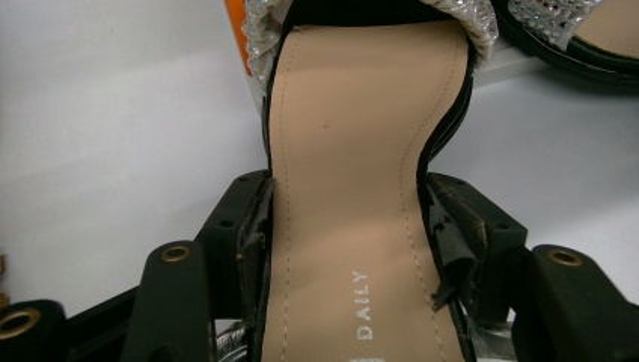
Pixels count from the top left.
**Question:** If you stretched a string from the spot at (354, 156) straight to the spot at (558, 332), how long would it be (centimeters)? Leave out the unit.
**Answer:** 6.4

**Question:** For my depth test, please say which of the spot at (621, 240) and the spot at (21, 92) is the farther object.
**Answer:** spot at (21, 92)

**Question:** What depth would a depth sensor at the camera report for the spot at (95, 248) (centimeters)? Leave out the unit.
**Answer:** 13.2

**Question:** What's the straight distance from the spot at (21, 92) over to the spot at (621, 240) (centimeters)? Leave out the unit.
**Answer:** 28.5

